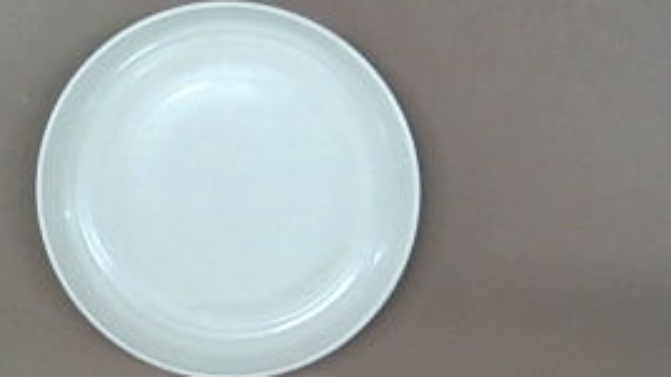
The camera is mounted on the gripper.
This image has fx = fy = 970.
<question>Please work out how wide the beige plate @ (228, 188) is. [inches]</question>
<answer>7.9</answer>
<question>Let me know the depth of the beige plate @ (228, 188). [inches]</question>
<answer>20.4</answer>
